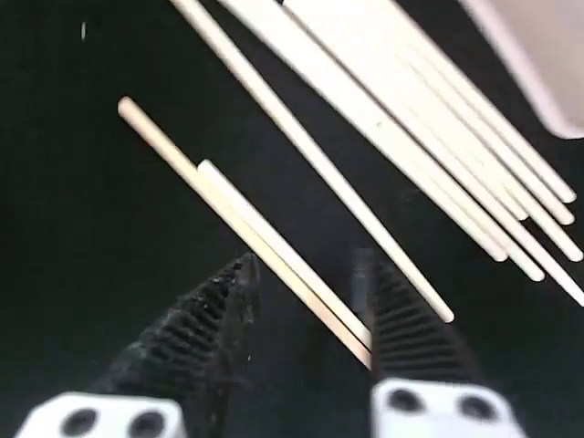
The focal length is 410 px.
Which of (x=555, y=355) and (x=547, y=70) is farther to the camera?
(x=555, y=355)

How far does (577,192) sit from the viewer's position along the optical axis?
0.634 ft

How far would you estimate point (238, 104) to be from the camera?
16.6cm

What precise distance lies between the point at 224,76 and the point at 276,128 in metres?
0.028

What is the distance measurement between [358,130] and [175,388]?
12.6 centimetres

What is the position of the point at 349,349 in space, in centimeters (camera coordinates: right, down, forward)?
(2.9, 6.3, 19.2)

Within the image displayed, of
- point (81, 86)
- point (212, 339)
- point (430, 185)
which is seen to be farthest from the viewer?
point (430, 185)

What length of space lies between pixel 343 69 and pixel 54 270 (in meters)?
0.143

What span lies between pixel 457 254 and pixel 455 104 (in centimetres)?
6.7

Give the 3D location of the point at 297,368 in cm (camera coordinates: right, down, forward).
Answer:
(0.5, 7.1, 19.0)

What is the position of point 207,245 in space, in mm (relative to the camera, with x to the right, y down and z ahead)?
(-33, 14, 174)

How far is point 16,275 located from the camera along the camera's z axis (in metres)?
0.166

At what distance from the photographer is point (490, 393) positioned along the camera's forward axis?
7.6 centimetres

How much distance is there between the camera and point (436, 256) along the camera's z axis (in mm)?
189

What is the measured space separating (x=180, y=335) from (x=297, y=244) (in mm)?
89

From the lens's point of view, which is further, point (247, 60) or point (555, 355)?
point (555, 355)

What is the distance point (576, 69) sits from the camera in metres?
0.176

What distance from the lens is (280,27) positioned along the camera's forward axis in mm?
163

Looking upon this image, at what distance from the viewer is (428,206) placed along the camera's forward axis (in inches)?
7.25

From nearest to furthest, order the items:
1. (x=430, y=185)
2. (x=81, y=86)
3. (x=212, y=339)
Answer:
(x=212, y=339) < (x=81, y=86) < (x=430, y=185)

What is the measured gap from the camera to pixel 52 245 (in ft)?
0.545

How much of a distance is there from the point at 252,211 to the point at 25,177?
0.088 metres

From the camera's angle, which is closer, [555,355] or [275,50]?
[275,50]
